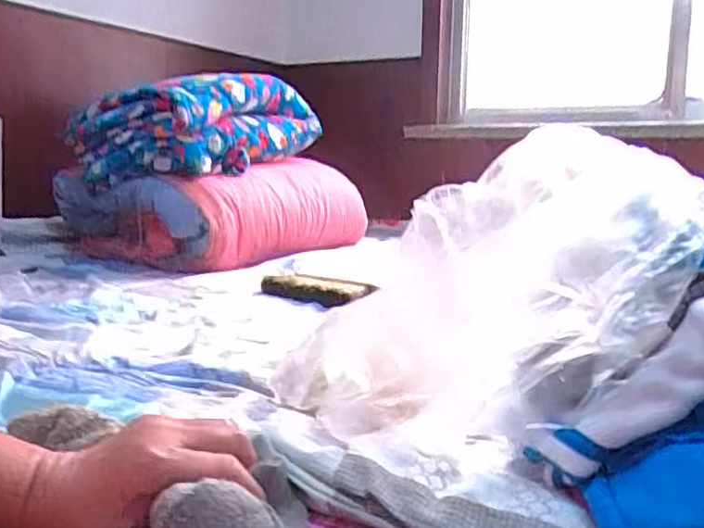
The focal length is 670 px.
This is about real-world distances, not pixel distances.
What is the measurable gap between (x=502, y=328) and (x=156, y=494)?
0.227 meters

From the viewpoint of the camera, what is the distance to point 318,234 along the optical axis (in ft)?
5.559

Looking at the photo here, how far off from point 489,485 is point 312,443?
4.28 inches

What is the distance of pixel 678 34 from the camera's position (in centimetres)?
191.4

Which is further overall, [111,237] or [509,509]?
[111,237]

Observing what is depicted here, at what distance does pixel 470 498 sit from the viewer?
1.181 ft

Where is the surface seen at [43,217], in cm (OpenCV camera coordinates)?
(-76.4, -11.6, 164.9)

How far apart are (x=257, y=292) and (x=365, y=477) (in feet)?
2.563

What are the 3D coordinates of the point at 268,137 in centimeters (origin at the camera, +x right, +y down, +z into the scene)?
(-20.1, -30.3, 160.3)

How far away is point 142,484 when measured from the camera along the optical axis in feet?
1.128

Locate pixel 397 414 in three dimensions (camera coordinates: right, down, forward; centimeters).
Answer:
(2.7, 8.9, 39.6)

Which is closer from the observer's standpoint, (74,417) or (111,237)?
(74,417)

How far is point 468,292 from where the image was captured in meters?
0.425

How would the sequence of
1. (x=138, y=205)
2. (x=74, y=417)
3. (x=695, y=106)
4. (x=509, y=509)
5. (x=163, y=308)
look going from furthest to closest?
(x=695, y=106)
(x=138, y=205)
(x=163, y=308)
(x=74, y=417)
(x=509, y=509)

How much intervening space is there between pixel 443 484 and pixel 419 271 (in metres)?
0.129

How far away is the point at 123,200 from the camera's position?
146.2cm

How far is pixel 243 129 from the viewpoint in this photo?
1538mm

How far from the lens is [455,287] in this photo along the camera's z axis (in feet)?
1.396

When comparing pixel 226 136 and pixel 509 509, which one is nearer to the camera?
pixel 509 509

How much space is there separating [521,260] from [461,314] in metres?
0.052

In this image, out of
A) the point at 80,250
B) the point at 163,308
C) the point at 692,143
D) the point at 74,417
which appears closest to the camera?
the point at 74,417

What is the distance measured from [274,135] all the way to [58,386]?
1.212 metres

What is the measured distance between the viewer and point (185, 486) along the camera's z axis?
334mm
